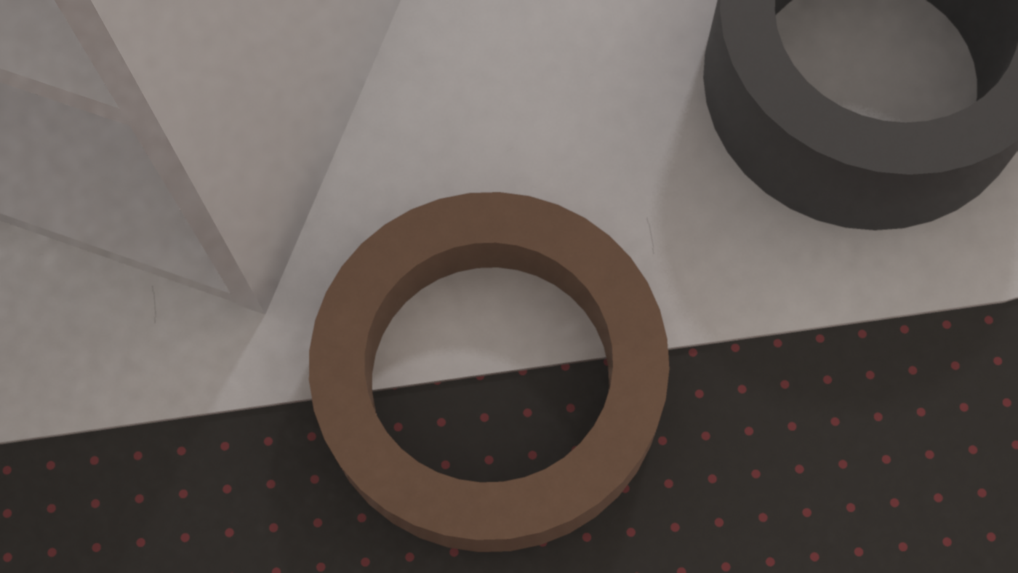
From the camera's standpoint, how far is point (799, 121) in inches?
18.21

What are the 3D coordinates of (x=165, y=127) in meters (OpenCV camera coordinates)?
(-0.081, -0.037, 0.358)

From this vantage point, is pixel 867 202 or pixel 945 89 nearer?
pixel 867 202

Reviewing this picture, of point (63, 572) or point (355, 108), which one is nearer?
point (63, 572)

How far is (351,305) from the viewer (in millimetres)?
471

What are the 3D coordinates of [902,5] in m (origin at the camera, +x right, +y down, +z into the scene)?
(0.137, -0.097, 0.528)

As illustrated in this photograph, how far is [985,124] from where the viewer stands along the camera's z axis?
1.514 feet

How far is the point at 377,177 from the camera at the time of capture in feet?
1.67

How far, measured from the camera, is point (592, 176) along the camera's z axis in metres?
0.51

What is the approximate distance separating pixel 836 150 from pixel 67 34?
0.743 feet

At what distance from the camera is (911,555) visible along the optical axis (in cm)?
47.1

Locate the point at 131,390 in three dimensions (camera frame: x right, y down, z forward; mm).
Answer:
(-121, 33, 488)

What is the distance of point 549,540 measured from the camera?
47.0 centimetres

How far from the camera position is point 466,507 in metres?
0.45

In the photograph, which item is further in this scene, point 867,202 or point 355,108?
point 355,108

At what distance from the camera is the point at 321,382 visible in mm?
463

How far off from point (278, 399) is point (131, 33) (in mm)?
188

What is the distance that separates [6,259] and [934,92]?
1.036ft

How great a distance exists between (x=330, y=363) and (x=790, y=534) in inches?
5.98

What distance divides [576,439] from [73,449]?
16.0 cm

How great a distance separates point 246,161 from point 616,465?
140 millimetres
